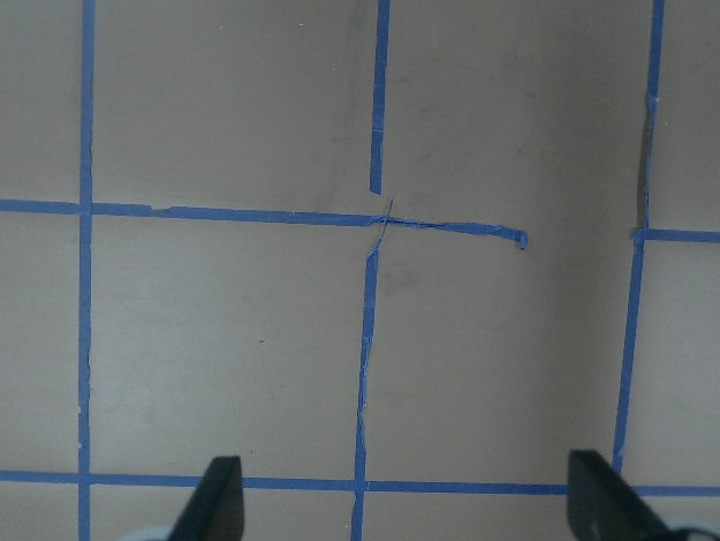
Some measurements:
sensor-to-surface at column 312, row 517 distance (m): 0.492
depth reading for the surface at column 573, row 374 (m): 0.489
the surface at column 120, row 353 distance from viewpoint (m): 0.468
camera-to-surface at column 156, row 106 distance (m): 0.448
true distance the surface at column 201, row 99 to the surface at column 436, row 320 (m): 0.277
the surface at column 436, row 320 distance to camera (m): 0.478
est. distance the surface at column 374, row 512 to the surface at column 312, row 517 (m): 0.058
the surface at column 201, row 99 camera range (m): 0.449
